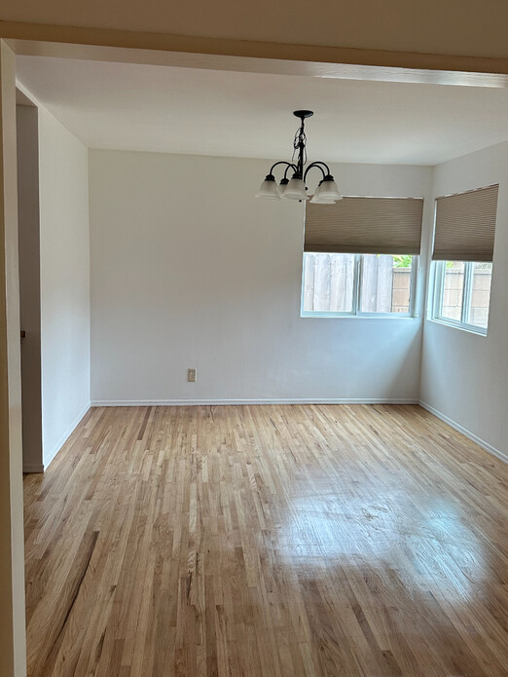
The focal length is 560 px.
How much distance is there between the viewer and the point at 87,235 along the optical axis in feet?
17.6

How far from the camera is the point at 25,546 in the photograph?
117 inches

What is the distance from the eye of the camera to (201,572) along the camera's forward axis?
2746mm

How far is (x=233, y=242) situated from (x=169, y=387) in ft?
5.32

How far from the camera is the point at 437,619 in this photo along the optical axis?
2.42 metres

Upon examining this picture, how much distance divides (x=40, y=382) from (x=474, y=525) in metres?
3.00

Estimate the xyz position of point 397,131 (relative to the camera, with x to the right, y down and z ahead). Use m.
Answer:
(1.09, -1.57, 4.16)

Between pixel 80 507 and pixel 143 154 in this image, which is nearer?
pixel 80 507

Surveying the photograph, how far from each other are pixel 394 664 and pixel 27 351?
9.78 feet

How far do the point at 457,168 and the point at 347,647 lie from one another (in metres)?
4.36

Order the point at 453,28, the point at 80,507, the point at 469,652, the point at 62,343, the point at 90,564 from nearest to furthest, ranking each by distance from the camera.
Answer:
the point at 453,28, the point at 469,652, the point at 90,564, the point at 80,507, the point at 62,343

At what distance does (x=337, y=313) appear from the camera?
233 inches

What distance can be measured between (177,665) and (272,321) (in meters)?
3.94

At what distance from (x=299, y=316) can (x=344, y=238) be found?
0.93 meters

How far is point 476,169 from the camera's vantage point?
4.82 meters

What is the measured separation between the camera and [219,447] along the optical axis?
4.58 metres

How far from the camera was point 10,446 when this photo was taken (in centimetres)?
182

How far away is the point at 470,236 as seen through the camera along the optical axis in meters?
4.95

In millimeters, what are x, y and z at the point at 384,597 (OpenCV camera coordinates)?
(603, 1191, 2558)

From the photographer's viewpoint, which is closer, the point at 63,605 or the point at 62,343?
the point at 63,605

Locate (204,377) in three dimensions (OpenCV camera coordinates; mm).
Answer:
(-507, 401, 5770)

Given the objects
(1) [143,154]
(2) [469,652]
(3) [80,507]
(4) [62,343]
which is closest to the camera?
(2) [469,652]

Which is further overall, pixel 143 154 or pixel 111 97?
pixel 143 154
